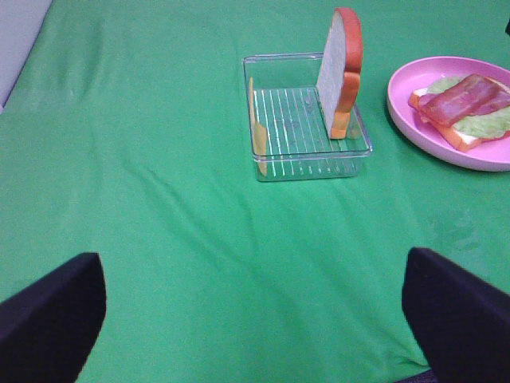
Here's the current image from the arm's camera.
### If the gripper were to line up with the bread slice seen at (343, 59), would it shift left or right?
right

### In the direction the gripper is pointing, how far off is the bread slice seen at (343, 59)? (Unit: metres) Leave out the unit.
0.347

